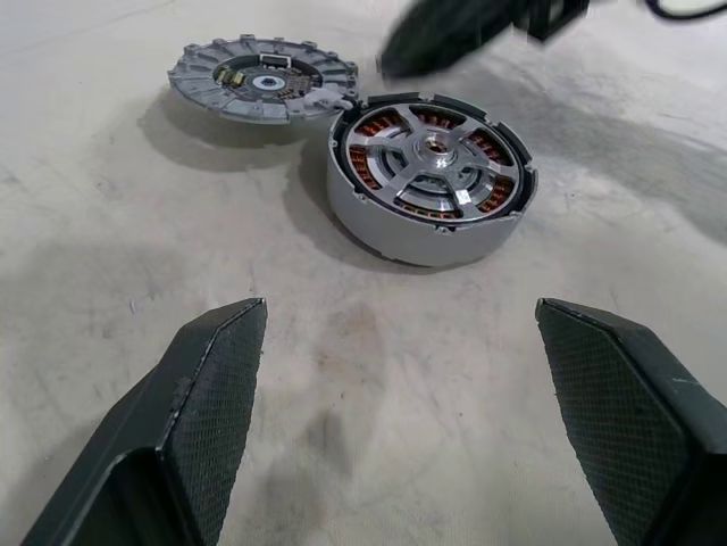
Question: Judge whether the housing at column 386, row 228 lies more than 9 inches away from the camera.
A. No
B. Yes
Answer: A.

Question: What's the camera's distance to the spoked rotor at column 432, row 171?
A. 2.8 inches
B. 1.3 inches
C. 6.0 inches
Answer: C.

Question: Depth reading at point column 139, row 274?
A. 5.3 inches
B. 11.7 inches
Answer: A.

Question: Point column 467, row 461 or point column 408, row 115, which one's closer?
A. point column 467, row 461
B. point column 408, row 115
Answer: A.

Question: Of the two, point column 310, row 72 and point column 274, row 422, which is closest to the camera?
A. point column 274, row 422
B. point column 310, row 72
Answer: A.

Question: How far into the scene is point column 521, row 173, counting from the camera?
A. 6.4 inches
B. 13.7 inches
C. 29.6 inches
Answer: A.

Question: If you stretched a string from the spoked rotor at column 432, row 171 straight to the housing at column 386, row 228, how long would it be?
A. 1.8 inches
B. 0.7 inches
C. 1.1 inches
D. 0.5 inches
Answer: C.

